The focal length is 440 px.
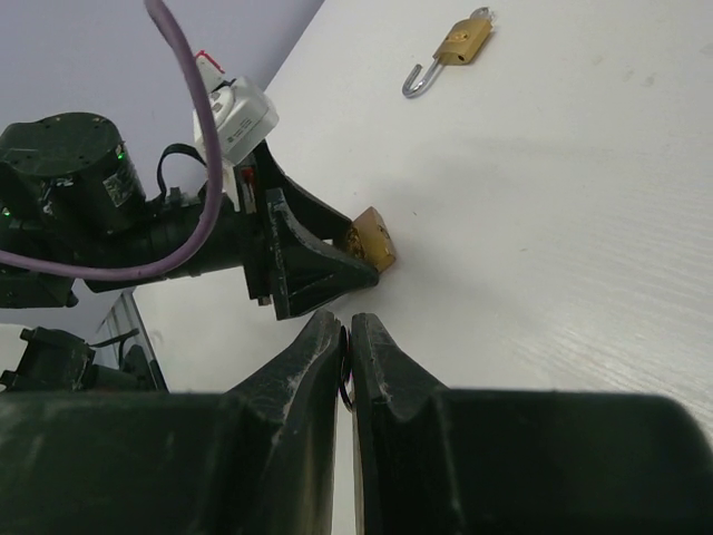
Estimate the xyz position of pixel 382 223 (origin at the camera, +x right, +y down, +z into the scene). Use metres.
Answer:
(0.025, -0.035, 0.380)

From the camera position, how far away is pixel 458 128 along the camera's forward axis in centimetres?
37.5

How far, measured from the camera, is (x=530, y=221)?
0.29m

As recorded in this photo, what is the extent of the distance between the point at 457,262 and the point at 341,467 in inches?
6.44

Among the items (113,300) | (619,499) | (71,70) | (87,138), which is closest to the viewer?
(619,499)

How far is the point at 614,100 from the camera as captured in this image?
28.5 centimetres

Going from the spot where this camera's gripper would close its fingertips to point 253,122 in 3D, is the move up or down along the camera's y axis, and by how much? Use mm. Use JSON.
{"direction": "up", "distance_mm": 101}

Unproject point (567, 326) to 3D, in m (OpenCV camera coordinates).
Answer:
(0.118, 0.034, 0.240)

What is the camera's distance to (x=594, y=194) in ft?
0.87

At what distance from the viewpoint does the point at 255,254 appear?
30.2 centimetres

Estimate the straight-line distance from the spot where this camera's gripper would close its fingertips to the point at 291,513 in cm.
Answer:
10.6

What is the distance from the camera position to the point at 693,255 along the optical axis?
0.21 meters

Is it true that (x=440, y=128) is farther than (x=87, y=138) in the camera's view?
Yes

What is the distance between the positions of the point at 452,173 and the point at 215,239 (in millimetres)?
193

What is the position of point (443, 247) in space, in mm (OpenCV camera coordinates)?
(67, -12, 326)

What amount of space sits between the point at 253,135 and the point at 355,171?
0.20 m

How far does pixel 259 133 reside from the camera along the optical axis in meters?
0.26

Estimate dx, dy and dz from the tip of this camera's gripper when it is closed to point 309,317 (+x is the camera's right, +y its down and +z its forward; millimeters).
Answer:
(-38, 29, 247)

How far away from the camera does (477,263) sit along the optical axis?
11.79 inches

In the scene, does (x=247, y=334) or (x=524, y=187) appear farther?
(x=247, y=334)

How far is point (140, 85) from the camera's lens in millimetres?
690

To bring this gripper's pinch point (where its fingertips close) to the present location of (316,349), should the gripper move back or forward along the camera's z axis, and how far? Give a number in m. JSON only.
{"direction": "back", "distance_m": 0.047}

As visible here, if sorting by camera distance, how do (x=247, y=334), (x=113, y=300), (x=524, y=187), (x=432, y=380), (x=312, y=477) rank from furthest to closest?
(x=113, y=300) → (x=247, y=334) → (x=524, y=187) → (x=432, y=380) → (x=312, y=477)

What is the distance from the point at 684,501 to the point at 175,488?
0.114 feet

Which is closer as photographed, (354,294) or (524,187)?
(524,187)

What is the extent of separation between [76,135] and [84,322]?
24.95 inches

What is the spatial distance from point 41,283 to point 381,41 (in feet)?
1.52
